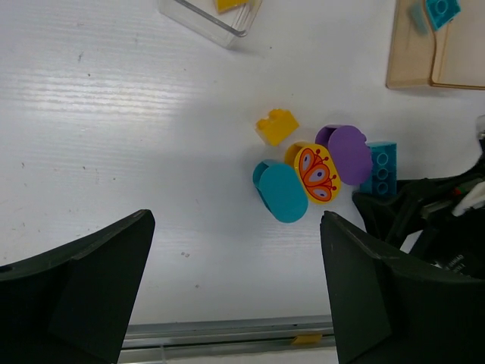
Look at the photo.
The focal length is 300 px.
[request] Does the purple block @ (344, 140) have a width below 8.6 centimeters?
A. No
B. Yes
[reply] B. Yes
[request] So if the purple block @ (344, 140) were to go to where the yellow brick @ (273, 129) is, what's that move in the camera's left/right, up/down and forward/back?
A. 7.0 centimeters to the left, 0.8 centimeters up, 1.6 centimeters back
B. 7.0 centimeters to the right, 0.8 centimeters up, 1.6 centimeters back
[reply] A. 7.0 centimeters to the left, 0.8 centimeters up, 1.6 centimeters back
